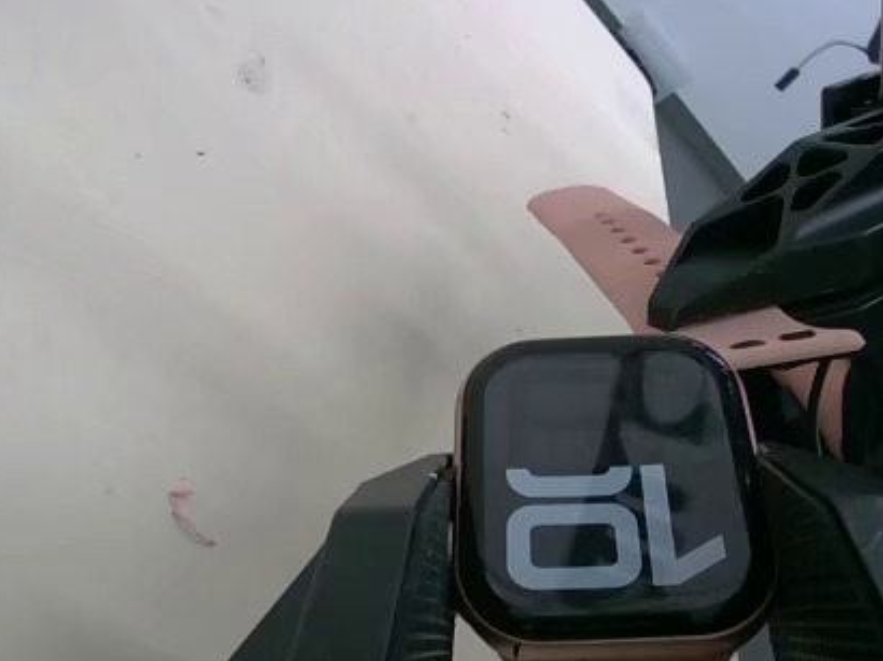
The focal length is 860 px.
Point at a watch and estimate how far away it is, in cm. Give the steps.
Location: (614, 567)
Endpoints: (470, 623), (759, 623)
Size in the image = 759 − 470 = 289 px
Real size ≈ 2.9 cm
Depth = focal length × real size / size in the image = 860 × 2.9 / 289 = 8.6 cm
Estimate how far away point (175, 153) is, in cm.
18.1
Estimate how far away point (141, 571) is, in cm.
12.6
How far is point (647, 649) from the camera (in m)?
0.085
